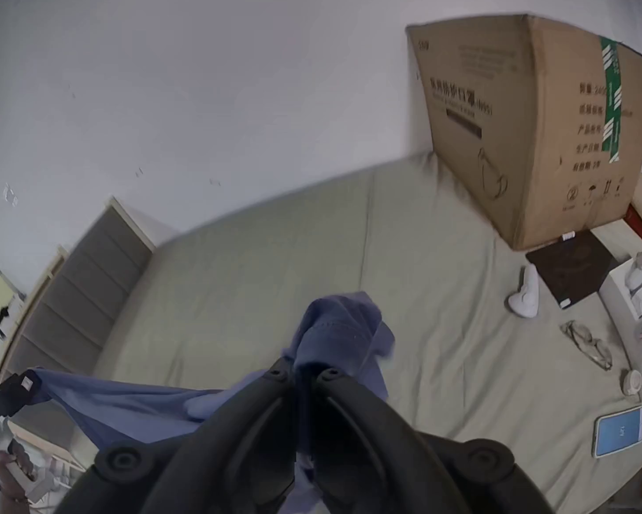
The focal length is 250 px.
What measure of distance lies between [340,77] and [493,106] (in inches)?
21.67

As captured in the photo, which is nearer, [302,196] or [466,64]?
[466,64]

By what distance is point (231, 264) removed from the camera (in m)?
0.811

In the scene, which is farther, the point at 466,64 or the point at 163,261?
the point at 163,261

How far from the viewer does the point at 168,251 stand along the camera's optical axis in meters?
1.104

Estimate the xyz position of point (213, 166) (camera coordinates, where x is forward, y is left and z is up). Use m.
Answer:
(0.953, 0.451, 0.388)

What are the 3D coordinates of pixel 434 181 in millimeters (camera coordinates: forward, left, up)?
(763, -382, 249)

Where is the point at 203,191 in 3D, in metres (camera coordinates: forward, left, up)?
(1.031, 0.533, 0.301)

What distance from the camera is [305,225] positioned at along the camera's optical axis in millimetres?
826

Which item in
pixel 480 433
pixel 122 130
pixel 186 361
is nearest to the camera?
pixel 480 433

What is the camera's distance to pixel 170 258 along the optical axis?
1.036 meters

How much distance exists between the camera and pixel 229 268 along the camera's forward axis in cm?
80.3

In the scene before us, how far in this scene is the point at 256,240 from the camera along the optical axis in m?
0.865

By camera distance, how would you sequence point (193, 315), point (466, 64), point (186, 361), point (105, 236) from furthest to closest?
point (105, 236)
point (193, 315)
point (186, 361)
point (466, 64)

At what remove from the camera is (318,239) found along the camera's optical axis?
75.1 cm

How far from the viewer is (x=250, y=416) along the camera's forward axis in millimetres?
65

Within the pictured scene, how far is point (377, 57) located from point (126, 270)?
143.8 centimetres

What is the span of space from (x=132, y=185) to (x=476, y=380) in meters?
1.460

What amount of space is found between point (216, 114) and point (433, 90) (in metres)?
0.791

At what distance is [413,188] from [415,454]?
2.712 ft

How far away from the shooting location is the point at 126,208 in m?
1.047

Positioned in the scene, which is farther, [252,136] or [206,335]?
[252,136]

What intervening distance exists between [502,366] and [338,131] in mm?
897
